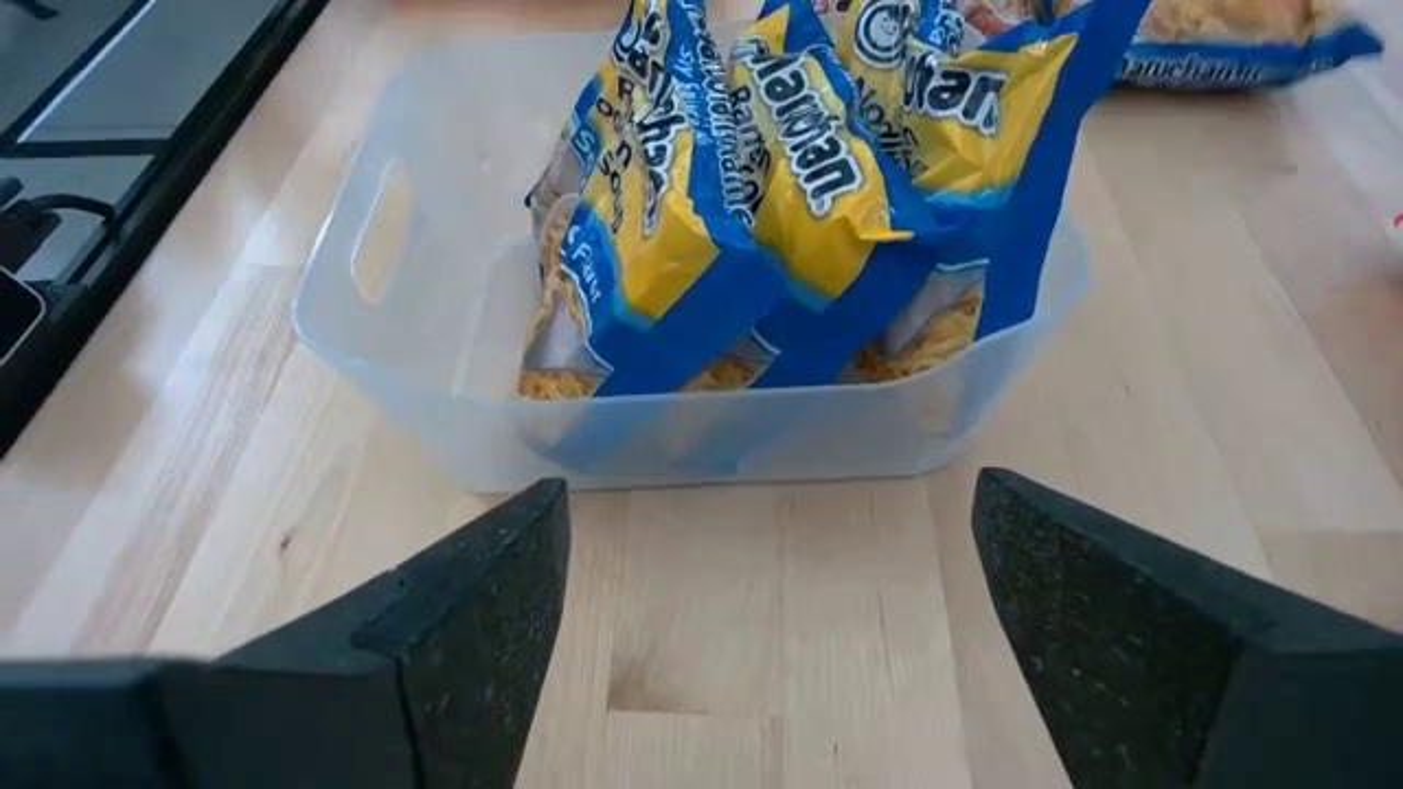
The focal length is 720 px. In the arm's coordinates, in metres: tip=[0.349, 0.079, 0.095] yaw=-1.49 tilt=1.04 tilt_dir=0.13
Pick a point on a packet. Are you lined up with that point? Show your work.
Packet: pixel (1215, 44)
Spot straight below the gripper: (775, 705)
Error right in the image ≈ 0.211 m
Error up in the image ≈ 0.264 m
Image right, in the arm's axes = (cos(yaw), sin(yaw)) = (cos(-1.49), sin(-1.49)) = (0.081, -0.997)
Image up, in the arm's axes = (-sin(yaw), cos(yaw)) = (0.997, 0.081)
Move = error right × image right + error up × image up = 0.211 × (0.081, -0.997) + 0.264 × (0.997, 0.081) = (0.280, -0.189) m
Target = tip + move = (0.349, 0.079) + (0.280, -0.189) = (0.629, -0.110) m
Distance to move = √(0.280² + (-0.189)²) = 0.338 m
Lined up (within 0.02 m)? 0.338 ≥ 0.02, so no
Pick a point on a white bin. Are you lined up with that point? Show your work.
White bin: pixel (426, 347)
Spot straight below the gripper: (775, 705)
Error right in the image ≈ -0.121 m
Error up in the image ≈ 0.127 m
Image right, in the arm's axes = (cos(yaw), sin(yaw)) = (cos(-1.49), sin(-1.49)) = (0.081, -0.997)
Image up, in the arm's axes = (-sin(yaw), cos(yaw)) = (0.997, 0.081)
Move = error right × image right + error up × image up = -0.121 × (0.081, -0.997) + 0.127 × (0.997, 0.081) = (0.117, 0.131) m
Target = tip + move = (0.349, 0.079) + (0.117, 0.131) = (0.466, 0.210) m
Distance to move = √(0.117² + 0.131²) = 0.176 m
Lined up (within 0.02 m)? 0.176 ≥ 0.02, so no
